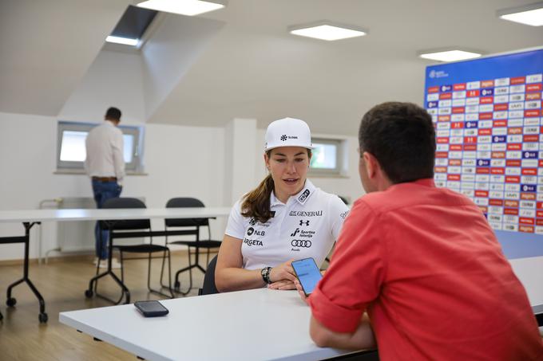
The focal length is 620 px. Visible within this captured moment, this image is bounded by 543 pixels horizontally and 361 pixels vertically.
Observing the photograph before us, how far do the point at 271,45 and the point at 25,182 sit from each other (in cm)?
322

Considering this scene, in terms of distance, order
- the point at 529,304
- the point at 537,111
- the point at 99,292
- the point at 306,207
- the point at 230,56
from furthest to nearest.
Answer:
the point at 230,56 > the point at 99,292 > the point at 537,111 > the point at 306,207 > the point at 529,304

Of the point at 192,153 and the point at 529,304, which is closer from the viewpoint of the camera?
the point at 529,304

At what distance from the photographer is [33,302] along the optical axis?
214 inches

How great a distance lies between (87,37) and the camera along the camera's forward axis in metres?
6.06

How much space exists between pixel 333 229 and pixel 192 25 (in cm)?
482

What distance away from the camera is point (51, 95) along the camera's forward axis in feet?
22.7

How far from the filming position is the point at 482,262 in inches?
59.4

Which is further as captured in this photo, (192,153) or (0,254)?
(192,153)

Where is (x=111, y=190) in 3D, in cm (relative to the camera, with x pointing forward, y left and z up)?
(700, 181, -12)

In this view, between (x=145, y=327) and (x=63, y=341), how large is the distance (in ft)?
9.37

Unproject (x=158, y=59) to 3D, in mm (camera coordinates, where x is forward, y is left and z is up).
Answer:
(7680, 1403, 1507)

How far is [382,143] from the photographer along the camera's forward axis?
1.56m

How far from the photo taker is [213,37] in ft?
21.5

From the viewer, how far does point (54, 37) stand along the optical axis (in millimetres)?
6012

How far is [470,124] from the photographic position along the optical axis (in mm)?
5031

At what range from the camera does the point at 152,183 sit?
8.00 m

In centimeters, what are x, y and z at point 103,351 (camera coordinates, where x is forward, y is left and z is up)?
(413, 112, -115)

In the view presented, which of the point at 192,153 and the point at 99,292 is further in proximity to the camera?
the point at 192,153

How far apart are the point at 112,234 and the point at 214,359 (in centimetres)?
425

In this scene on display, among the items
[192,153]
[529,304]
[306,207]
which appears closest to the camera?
[529,304]

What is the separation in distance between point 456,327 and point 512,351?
0.16 m

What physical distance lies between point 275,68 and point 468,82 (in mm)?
2872
